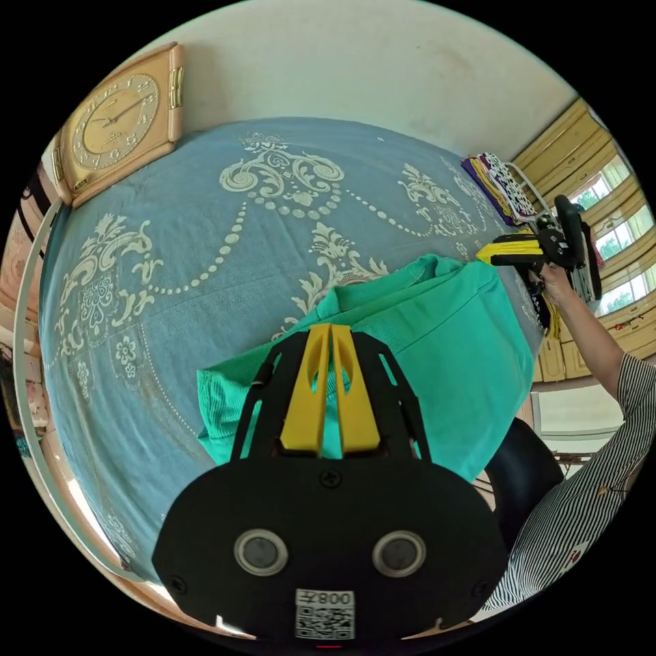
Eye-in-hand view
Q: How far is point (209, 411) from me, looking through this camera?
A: ~15.0 cm
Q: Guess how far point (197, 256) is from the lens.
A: ~21.9 cm
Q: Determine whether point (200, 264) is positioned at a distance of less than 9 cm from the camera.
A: No
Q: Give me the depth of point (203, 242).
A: ~22.5 cm
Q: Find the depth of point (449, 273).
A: ~30.8 cm
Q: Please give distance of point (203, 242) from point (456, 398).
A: ~45.7 cm
